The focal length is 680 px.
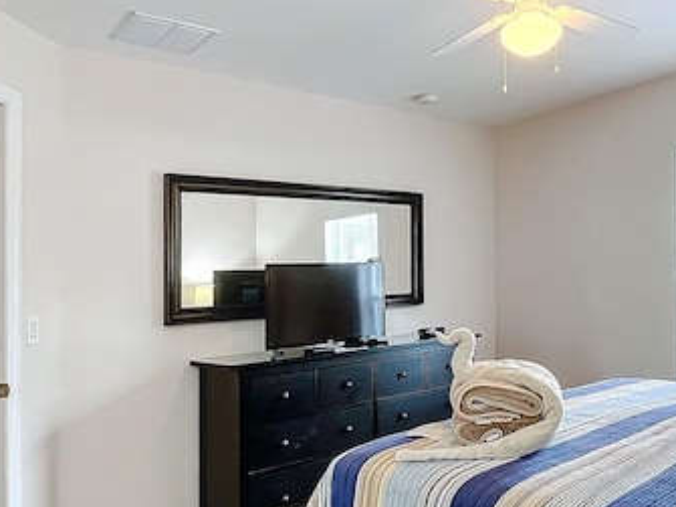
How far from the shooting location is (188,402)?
147 inches

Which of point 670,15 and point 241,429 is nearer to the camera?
point 670,15

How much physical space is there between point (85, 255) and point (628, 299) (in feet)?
9.74

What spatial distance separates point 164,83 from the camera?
3.71 m

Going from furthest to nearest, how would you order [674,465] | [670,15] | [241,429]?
[241,429], [670,15], [674,465]

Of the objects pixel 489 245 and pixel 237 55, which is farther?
pixel 489 245

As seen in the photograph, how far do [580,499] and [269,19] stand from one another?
241 centimetres

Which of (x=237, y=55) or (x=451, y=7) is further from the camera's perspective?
(x=237, y=55)

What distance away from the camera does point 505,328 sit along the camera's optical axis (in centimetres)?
487

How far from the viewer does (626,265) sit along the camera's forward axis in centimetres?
394

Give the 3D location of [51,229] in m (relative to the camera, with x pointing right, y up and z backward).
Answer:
(-1.24, 0.11, -3.32)

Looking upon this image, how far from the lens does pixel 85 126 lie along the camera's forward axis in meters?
3.49

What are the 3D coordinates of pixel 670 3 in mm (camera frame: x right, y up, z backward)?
(1387, 1048, -2661)

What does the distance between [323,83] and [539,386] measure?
2.65 meters

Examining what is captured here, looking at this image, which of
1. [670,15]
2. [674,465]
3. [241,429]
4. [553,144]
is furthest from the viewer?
[553,144]

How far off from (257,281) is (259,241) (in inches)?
8.9

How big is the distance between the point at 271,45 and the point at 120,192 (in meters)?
1.03

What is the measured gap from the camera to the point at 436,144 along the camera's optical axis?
4.71m

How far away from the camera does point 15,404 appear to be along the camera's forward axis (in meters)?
3.09

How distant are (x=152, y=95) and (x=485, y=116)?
2.18 meters

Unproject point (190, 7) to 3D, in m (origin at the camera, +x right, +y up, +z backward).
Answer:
(-0.58, 1.01, -2.96)

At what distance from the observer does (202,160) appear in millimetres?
3811

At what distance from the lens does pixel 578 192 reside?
4277mm
